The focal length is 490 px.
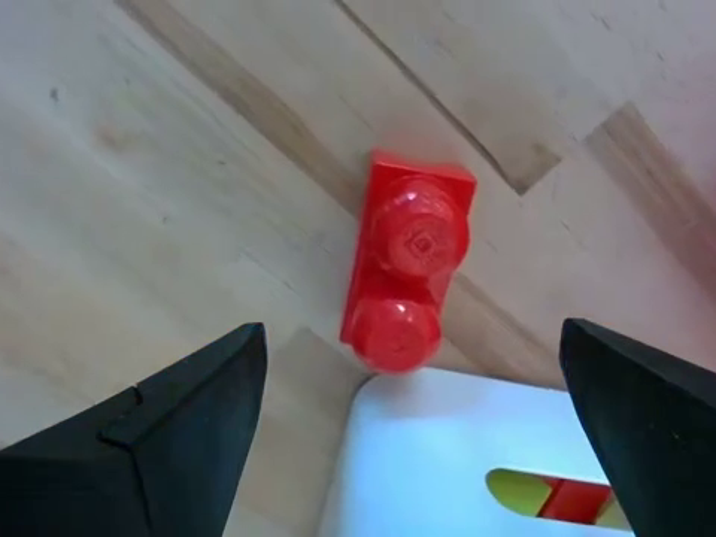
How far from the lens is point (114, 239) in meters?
0.170

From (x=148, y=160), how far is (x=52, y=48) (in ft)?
0.130

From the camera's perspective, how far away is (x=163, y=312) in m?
0.182

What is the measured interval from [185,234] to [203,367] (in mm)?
96

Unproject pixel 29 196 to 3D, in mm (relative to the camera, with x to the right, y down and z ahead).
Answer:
(-109, -24, 164)

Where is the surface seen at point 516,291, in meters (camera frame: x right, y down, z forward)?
(0.058, 0.008, 0.175)

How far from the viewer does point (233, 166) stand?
0.521 feet

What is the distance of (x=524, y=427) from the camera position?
0.162 m

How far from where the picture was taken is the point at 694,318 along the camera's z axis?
17.8cm

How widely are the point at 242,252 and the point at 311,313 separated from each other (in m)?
0.033

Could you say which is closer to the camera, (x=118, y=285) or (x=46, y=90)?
(x=46, y=90)

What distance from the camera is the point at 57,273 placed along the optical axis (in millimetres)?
176

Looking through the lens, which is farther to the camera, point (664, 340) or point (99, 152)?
point (664, 340)

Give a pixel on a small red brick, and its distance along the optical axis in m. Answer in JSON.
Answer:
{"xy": [410, 260], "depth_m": 0.135}

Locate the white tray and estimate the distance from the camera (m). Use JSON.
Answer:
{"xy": [501, 463], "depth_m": 0.143}

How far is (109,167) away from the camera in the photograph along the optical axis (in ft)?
0.525

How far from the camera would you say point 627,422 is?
0.082m

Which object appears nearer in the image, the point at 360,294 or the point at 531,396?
the point at 360,294

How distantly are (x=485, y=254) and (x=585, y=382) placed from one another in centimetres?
8.0
